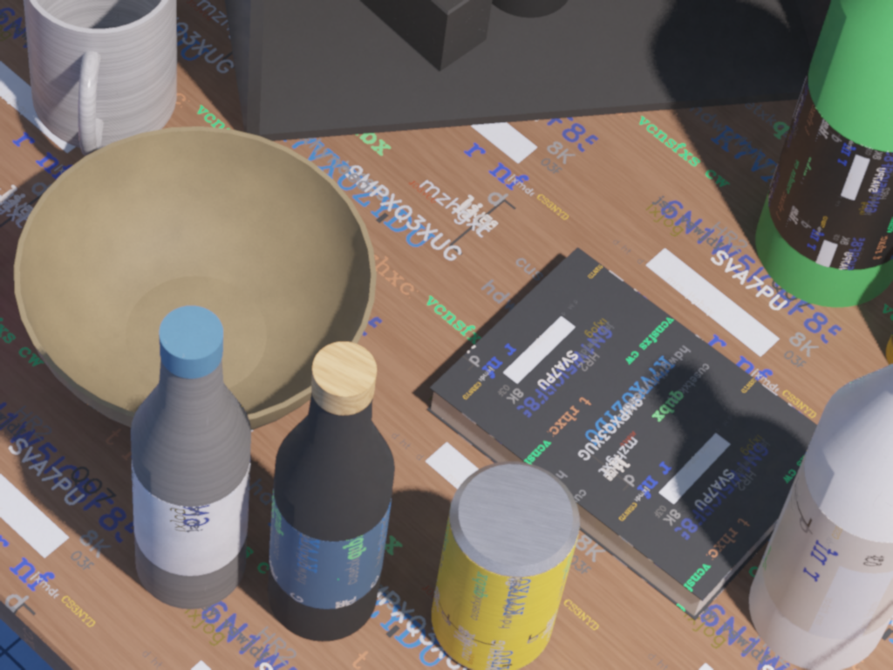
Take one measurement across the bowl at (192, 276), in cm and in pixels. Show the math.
True size ≈ 19.8 cm
Opposite edges: (14, 272), (375, 282)
Size in pixels = √((375 − 14)² + (282 − 272)²) = 361 px
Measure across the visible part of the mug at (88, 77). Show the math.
True size ≈ 8.6 cm
Opposite edges: (31, 78), (176, 76)
Size in pixels = √((176 − 31)² + (78 − 76)²) = 145 px
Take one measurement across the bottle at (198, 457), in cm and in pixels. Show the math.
True size ≈ 5.8 cm
Opposite edges: (132, 457), (249, 457)
Size in pixels = 249 − 132 = 117 px
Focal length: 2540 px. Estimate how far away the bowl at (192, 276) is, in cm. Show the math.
Distance = focal length × true size ÷ size in pixels = 2540 × 19.8 ÷ 361 = 139.3 cm
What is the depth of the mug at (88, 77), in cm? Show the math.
Distance = focal length × true size ÷ size in pixels = 2540 × 8.6 ÷ 145 = 150.6 cm
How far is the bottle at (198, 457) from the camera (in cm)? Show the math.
Distance = focal length × true size ÷ size in pixels = 2540 × 5.8 ÷ 117 = 125.9 cm
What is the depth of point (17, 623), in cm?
136.9
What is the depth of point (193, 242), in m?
1.483
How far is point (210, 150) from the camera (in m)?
1.464
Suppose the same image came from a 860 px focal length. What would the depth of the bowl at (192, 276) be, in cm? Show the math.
Distance = focal length × true size ÷ size in pixels = 860 × 19.8 ÷ 361 = 47.2 cm
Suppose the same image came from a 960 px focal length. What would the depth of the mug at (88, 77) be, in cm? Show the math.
Distance = focal length × true size ÷ size in pixels = 960 × 8.6 ÷ 145 = 56.9 cm
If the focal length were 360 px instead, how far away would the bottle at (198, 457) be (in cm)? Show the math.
Distance = focal length × true size ÷ size in pixels = 360 × 5.8 ÷ 117 = 17.8 cm
